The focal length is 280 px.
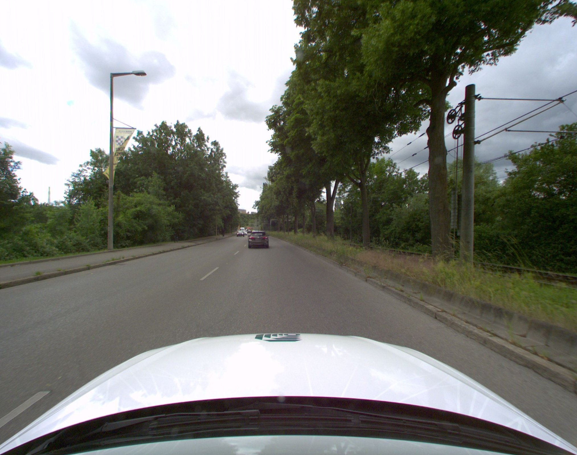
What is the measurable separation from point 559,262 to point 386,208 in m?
25.3

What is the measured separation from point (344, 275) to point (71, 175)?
45.5 metres

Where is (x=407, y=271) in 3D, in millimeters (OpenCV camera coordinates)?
(3081, 1121, 7352)

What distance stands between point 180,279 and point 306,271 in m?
4.38

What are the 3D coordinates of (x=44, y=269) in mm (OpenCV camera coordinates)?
(-8569, 1449, 9221)

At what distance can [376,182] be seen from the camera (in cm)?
4645

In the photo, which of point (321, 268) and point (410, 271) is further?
point (321, 268)

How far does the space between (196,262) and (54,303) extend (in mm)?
7714

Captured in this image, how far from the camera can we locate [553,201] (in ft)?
62.0

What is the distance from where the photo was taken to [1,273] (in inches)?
320

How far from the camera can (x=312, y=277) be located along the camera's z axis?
8.78 m

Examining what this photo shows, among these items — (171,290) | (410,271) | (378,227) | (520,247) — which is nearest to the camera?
(171,290)

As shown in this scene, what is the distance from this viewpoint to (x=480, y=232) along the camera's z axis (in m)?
23.6

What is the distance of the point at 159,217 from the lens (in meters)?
23.5

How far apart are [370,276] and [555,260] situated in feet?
58.8

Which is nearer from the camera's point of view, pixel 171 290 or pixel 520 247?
pixel 171 290

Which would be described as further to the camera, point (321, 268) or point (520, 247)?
point (520, 247)

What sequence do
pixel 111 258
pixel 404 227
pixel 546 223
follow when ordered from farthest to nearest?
pixel 404 227 > pixel 546 223 > pixel 111 258

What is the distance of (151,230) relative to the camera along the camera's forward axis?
78.7 feet

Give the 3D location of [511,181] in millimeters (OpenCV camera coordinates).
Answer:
(17197, -3529, 22404)

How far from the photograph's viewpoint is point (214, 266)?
11.6 meters

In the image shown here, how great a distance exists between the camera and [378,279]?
25.9 ft

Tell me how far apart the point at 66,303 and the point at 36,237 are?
33.0 feet
